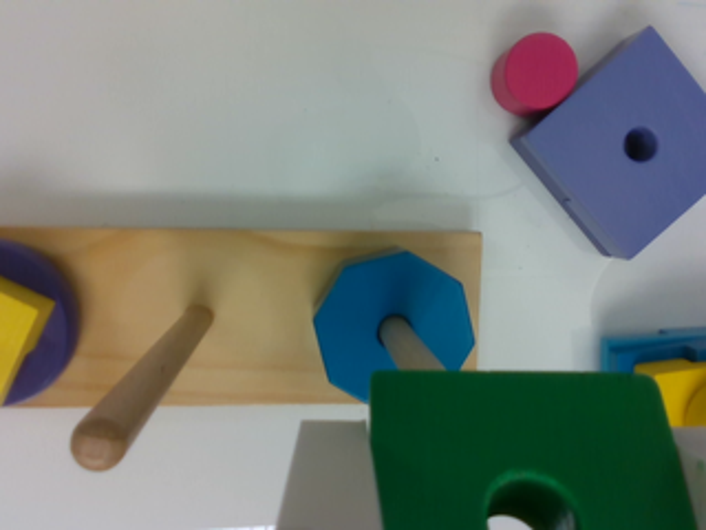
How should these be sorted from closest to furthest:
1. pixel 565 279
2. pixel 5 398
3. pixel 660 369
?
pixel 5 398
pixel 660 369
pixel 565 279

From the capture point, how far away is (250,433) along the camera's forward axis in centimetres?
34.8

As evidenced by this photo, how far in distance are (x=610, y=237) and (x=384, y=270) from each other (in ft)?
0.367

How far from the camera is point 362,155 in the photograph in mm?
339

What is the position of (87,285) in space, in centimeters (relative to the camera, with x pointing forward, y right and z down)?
(31.8, -12.5, 1.0)

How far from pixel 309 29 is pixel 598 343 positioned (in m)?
0.217

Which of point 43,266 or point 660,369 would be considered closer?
point 43,266

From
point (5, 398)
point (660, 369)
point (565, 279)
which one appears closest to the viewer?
point (5, 398)

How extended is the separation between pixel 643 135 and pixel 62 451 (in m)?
0.324

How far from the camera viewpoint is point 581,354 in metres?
0.356

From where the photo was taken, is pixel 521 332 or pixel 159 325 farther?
pixel 521 332

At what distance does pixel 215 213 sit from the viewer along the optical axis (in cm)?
33.6

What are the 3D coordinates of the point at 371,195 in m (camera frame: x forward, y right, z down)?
(0.341, 0.009, -0.034)

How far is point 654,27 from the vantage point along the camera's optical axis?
342 millimetres

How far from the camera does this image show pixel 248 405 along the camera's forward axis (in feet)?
1.083

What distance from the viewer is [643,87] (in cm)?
31.8

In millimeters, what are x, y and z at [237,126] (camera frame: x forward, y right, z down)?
(333, -57, -67)

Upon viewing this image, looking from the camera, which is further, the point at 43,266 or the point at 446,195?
the point at 446,195

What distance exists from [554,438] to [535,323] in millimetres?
255

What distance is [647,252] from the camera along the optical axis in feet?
1.160

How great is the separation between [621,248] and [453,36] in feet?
0.430

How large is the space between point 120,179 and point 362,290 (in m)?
0.133

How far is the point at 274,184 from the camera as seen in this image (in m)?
0.337
